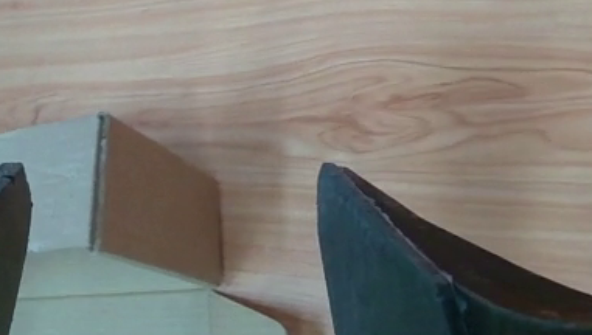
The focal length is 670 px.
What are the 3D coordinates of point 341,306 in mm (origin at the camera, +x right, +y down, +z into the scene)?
(8, 26, 132)

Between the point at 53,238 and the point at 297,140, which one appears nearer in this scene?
the point at 53,238

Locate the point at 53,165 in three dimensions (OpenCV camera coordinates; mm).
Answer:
(-89, 0, 236)

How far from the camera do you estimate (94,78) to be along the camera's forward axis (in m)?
0.350

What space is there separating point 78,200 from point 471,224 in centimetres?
14.9

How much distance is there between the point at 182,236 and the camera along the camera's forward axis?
275mm

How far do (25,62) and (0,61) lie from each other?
2.1cm

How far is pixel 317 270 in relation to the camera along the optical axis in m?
0.291

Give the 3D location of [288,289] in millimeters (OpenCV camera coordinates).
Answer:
(-5, 51, 294)

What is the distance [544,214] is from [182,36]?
183 mm

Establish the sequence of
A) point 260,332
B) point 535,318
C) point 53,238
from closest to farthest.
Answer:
1. point 535,318
2. point 53,238
3. point 260,332

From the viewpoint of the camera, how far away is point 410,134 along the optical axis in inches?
11.35

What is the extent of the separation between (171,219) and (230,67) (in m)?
0.090

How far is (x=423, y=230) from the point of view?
110mm

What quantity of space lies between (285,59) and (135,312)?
13.9 centimetres

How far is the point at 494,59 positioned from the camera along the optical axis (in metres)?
0.282

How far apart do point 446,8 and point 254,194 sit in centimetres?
11.5

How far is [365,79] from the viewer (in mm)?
299

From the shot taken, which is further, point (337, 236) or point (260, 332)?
point (260, 332)

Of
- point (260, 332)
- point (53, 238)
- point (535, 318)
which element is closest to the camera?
point (535, 318)

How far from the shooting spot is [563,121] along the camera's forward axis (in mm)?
270

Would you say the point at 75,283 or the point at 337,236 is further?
the point at 75,283

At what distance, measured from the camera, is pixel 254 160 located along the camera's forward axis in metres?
0.309
